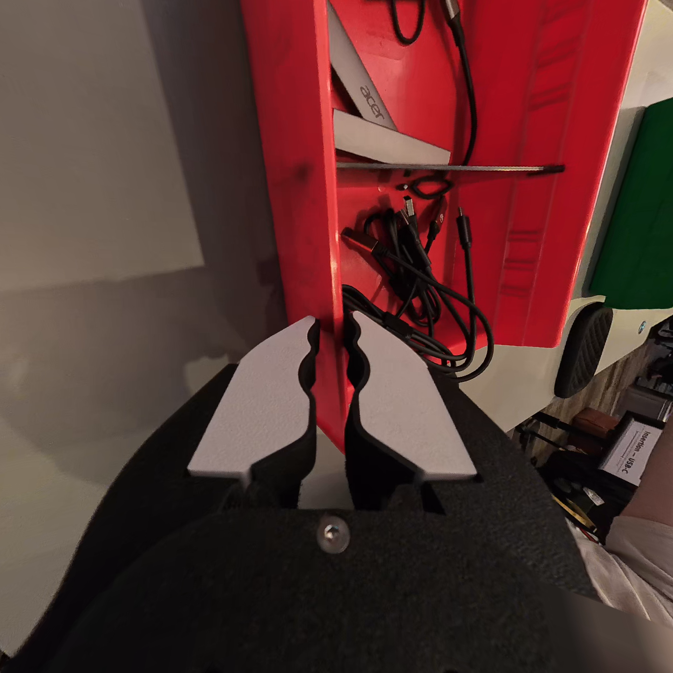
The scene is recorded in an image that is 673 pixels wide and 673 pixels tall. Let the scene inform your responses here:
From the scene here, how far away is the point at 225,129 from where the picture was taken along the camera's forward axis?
163mm

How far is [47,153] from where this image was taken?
132mm

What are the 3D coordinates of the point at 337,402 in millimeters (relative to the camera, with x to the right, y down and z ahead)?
(0, 35, 149)

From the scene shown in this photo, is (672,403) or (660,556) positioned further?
(672,403)

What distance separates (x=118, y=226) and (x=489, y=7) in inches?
11.58

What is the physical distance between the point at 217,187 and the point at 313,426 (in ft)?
0.532

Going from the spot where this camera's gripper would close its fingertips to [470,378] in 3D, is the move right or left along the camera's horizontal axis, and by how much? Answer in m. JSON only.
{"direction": "right", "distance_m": 0.115}

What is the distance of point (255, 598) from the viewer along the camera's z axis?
4.2 centimetres

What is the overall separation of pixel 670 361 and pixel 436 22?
18.063ft

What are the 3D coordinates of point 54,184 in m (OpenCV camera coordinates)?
(-0.136, -0.073, 0.136)

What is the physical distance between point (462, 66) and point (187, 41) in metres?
0.199

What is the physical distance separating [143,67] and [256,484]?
19.8 cm

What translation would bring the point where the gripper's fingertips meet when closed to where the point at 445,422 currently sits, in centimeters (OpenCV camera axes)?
(3.0, 3.1, -6.9)

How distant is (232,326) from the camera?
7.83 inches

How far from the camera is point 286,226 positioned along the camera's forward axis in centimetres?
14.9

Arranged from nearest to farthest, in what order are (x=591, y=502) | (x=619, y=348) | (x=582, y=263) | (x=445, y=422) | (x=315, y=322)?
1. (x=445, y=422)
2. (x=315, y=322)
3. (x=582, y=263)
4. (x=619, y=348)
5. (x=591, y=502)

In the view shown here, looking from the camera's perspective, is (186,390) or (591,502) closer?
(186,390)

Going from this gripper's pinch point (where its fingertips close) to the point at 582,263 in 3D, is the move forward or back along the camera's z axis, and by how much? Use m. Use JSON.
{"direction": "forward", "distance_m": 0.305}

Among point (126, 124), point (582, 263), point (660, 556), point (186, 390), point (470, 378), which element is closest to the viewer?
point (126, 124)

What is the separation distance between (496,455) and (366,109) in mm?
208

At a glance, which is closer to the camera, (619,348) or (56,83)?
(56,83)

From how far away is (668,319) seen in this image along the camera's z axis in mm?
1698

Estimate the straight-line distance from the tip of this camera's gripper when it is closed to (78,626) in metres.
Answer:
0.120

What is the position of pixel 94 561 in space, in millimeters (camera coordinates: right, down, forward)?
(-42, 39, 49)

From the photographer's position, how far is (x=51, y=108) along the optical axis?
0.128 meters

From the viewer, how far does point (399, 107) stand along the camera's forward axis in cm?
20.4

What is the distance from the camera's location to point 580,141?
189mm
